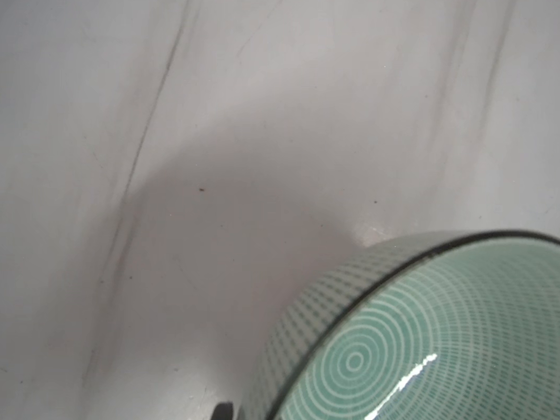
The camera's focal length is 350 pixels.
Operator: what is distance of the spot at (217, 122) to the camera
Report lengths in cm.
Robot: 12.4 centimeters
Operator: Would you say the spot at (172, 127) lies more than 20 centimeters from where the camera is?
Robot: no
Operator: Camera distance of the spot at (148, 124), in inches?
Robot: 4.6 inches
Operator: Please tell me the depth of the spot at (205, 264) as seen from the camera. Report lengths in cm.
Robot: 12.5 centimeters
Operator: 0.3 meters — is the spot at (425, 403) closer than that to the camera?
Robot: yes
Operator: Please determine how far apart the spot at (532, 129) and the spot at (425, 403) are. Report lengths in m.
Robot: 0.122 meters
